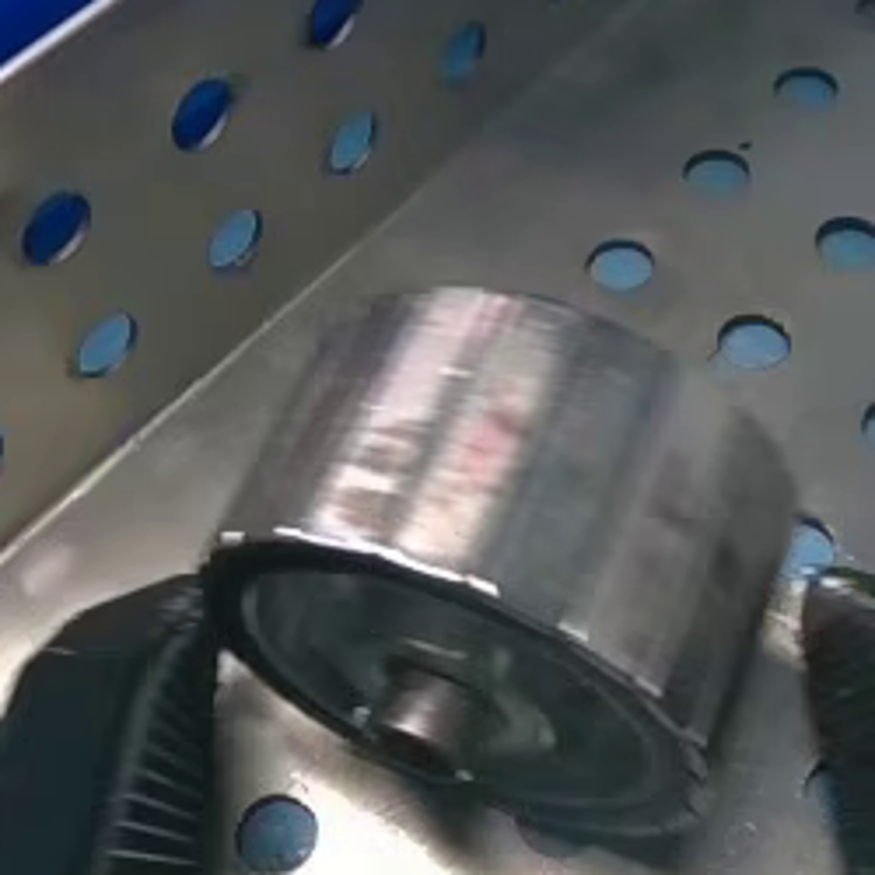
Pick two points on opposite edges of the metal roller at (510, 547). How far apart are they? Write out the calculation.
Actual size ≈ 3.5 cm
Endpoints: (262, 450), (751, 642)
Apparent size = √((751 − 262)² + (642 − 450)²) = 525 px
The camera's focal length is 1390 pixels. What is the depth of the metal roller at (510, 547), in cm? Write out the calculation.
Depth = focal length × actual size / apparent size = 1390 × 3.5 / 525 = 9.3 cm
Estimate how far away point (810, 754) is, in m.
0.11
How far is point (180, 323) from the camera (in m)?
0.12
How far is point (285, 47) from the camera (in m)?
0.11
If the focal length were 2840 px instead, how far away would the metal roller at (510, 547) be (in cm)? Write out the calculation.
Depth = focal length × actual size / apparent size = 2840 × 3.5 / 525 = 18.9 cm
